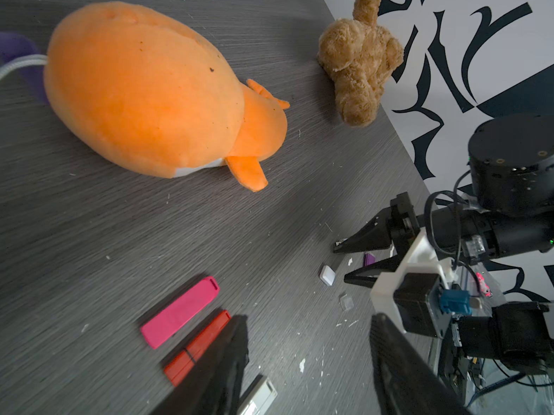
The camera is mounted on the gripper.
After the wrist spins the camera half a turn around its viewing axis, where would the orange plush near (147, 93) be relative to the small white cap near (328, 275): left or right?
right
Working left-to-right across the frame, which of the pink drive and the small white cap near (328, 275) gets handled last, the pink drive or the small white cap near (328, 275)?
the small white cap
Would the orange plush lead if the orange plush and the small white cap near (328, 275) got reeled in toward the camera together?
yes
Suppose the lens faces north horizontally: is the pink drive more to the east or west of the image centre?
west
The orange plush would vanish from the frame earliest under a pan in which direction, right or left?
right
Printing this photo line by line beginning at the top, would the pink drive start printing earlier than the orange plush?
no
